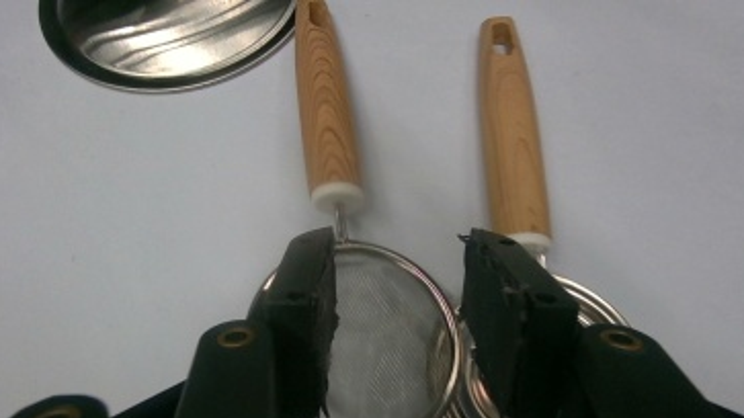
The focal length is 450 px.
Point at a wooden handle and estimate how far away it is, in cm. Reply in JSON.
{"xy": [322, 82], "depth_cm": 18.4}
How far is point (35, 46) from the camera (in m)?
0.23
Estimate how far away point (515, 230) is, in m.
0.16
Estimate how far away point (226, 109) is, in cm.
20.9
